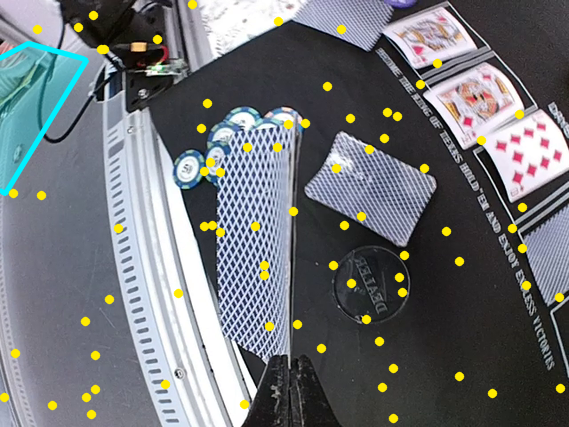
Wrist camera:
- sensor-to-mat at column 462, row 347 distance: 19.4 centimetres
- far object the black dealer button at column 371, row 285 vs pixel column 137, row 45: pixel column 137, row 45
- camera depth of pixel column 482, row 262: 20.3 centimetres
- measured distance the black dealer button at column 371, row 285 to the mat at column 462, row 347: 9.3 centimetres
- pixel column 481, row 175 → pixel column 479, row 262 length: 7.2 centimetres
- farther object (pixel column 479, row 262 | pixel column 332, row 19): pixel column 332, row 19
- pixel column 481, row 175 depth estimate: 21.5 centimetres
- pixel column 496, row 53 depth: 22.5 centimetres
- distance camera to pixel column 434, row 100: 23.1 centimetres
